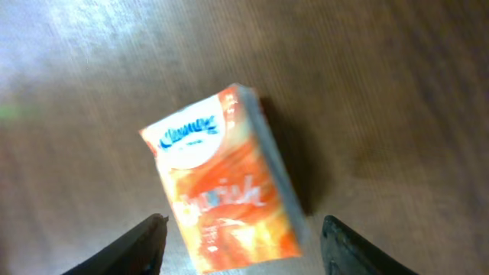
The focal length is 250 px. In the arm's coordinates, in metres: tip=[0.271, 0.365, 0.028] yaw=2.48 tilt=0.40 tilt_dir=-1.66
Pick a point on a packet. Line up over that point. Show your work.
Packet: at (230, 192)
Spot straight below the gripper: (244, 221)
Error right in the image ~ -0.006 m
Error up in the image ~ 0.012 m
Image right, in the arm's axes = (cos(yaw), sin(yaw)) = (cos(2.48), sin(2.48)) = (-0.789, 0.614)
Image up, in the arm's axes = (-sin(yaw), cos(yaw)) = (-0.614, -0.789)
Move = error right * image right + error up * image up = -0.006 * (-0.789, 0.614) + 0.012 * (-0.614, -0.789) = (-0.003, -0.013) m
Target = tip + move = (0.271, 0.365) + (-0.003, -0.013) = (0.268, 0.352) m
Distance to move = sqrt((-0.003)**2 + (-0.013)**2) = 0.013 m
Lined up before moving (within 0.02 m)? 0.013 < 0.02, so yes
